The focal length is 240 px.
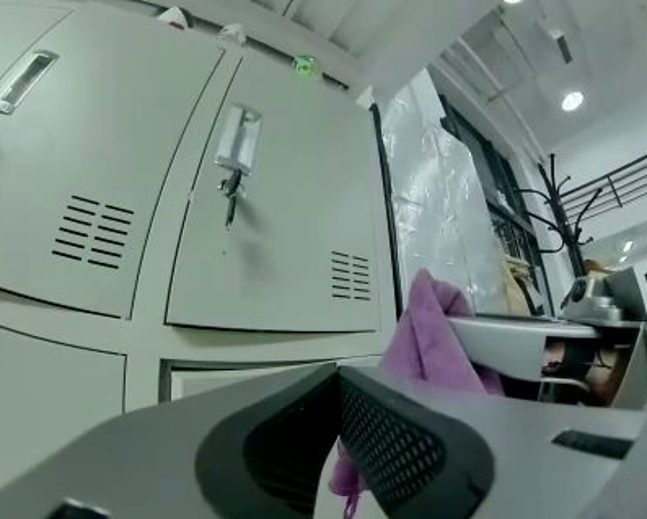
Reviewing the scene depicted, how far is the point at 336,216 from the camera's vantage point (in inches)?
13.14

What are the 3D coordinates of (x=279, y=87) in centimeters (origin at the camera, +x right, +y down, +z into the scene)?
(-7.4, -26.9, 33.4)

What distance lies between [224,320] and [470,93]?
14.886ft

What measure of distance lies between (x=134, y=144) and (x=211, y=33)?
1.164m

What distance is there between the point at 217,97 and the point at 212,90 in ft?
0.048

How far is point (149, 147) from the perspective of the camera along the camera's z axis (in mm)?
227

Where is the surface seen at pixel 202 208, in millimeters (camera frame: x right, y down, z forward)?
(-120, -49, 231)

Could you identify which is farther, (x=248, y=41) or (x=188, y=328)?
(x=248, y=41)

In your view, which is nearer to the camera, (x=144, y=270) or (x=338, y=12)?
(x=144, y=270)

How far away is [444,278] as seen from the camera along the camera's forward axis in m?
0.425

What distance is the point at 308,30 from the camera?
1.013 m

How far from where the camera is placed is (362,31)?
1.022 m

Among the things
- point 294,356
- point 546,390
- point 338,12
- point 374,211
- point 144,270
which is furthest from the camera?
point 338,12

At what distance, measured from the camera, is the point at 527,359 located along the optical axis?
0.356 feet

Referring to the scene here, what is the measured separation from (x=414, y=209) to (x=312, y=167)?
218 mm

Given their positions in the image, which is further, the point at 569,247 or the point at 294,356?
the point at 569,247

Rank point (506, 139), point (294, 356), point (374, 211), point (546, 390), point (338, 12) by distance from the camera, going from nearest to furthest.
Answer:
point (546, 390)
point (294, 356)
point (374, 211)
point (338, 12)
point (506, 139)

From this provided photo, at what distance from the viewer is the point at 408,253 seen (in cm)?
39.2

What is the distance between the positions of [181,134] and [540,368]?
15.19 inches

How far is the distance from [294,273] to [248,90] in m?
0.264

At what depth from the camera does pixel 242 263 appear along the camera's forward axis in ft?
0.792

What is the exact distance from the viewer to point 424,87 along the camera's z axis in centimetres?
194.4

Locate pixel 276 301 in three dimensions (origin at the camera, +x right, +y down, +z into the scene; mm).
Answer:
(-49, 43, 253)
